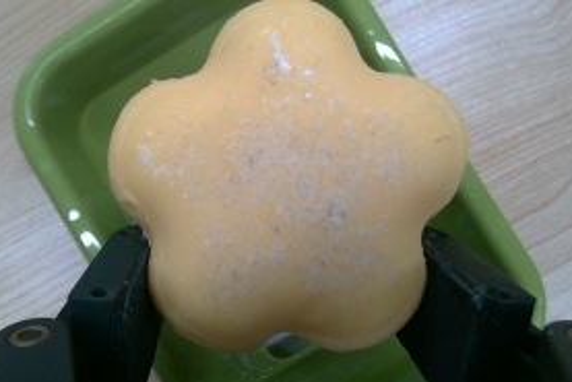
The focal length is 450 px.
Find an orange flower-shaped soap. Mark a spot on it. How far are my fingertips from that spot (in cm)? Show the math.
Where the fingertips would meet: at (272, 273), depth ≈ 11.2 cm
Orange flower-shaped soap: at (288, 153), depth ≈ 7.5 cm
Ahead = object depth − fingertip depth = 7.5 − 11.2 = -3.7 cm
Right of the fingertips ≈ -0.1 cm
Down from the fingertips ≈ -2.2 cm
Total distance = √(ahead² + right² + down²) = √((-3.7)² + (-0.1)² + (-2.2)²) = 4.3 cm
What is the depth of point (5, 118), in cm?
14.8
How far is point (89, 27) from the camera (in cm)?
11.2
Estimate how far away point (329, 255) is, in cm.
7.7
